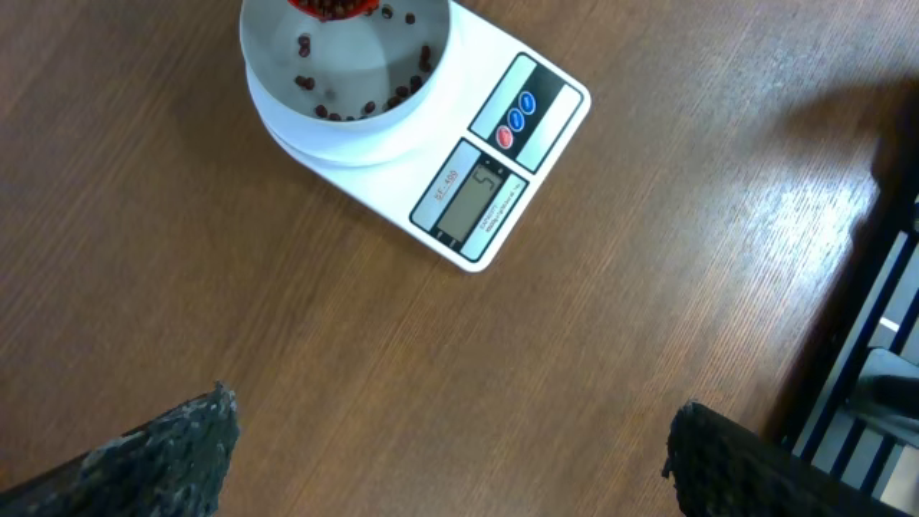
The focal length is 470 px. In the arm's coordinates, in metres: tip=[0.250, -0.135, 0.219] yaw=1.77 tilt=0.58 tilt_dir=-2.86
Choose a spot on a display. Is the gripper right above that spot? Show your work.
Display: pixel (483, 184)
Going straight down, the gripper lands at: (474, 348)
Error right in the image: about 0.005 m
Error up in the image: about 0.110 m
Image right, in the arm's axes = (cos(yaw), sin(yaw)) = (cos(1.77), sin(1.77)) = (-0.198, 0.980)
Image up, in the arm's axes = (-sin(yaw), cos(yaw)) = (-0.980, -0.198)
Move = error right * image right + error up * image up = 0.005 * (-0.198, 0.980) + 0.110 * (-0.980, -0.198) = (-0.109, -0.017) m
New position = tip + move = (0.250, -0.135) + (-0.109, -0.017) = (0.141, -0.152) m
Length of the move = sqrt((-0.109)^2 + (-0.017)^2) = 0.110 m
Lined up (within 0.02 m)? 0.110 >= 0.02, so no
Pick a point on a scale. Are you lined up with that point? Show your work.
Scale: pixel (496, 119)
Going straight down, the gripper lands at: (474, 348)
Error right in the image: about 0.013 m
Error up in the image: about 0.155 m
Image right, in the arm's axes = (cos(yaw), sin(yaw)) = (cos(1.77), sin(1.77)) = (-0.198, 0.980)
Image up, in the arm's axes = (-sin(yaw), cos(yaw)) = (-0.980, -0.198)
Move = error right * image right + error up * image up = 0.013 * (-0.198, 0.980) + 0.155 * (-0.980, -0.198) = (-0.154, -0.018) m
New position = tip + move = (0.250, -0.135) + (-0.154, -0.018) = (0.096, -0.153) m
Length of the move = sqrt((-0.154)^2 + (-0.018)^2) = 0.155 m
Lined up (within 0.02 m)? 0.155 >= 0.02, so no
